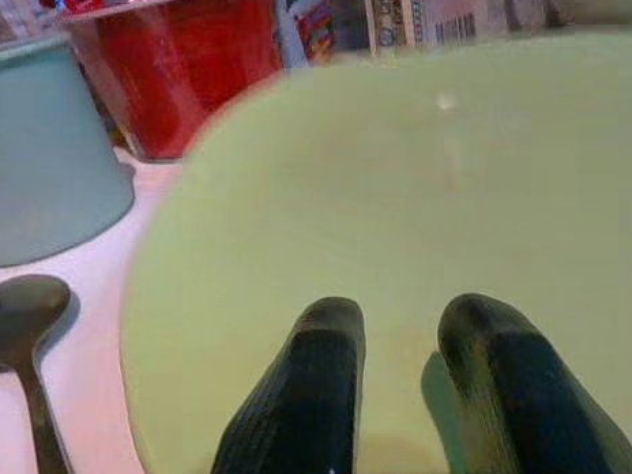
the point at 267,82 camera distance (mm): 339
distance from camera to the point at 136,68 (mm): 314
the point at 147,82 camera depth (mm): 318
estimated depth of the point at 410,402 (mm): 110
